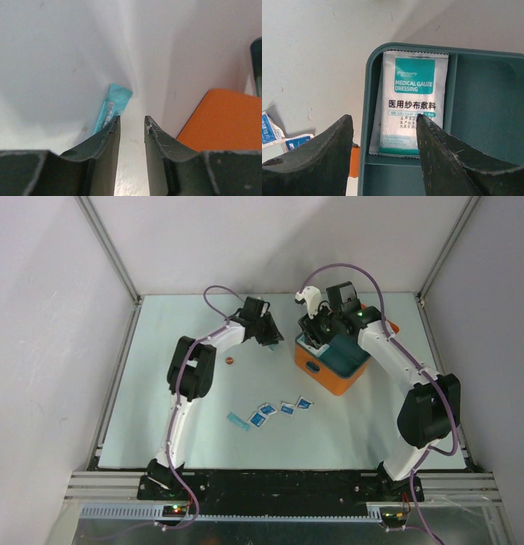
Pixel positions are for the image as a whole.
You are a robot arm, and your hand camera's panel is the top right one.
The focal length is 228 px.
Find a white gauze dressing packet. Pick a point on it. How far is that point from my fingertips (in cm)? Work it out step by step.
Where the fingertips would meet: at (384, 118), depth ≈ 14.9 cm
White gauze dressing packet: at (415, 96), depth ≈ 20.9 cm
Ahead = object depth - fingertip depth = 20.9 - 14.9 = 6.0 cm
Right of the fingertips ≈ 2.8 cm
Down from the fingertips ≈ -1.3 cm
Total distance = √(ahead² + right² + down²) = √(6.0² + 2.8² + (-1.3)²) = 6.7 cm
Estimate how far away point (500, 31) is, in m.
0.33
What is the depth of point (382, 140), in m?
0.21
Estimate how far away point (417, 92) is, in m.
0.21
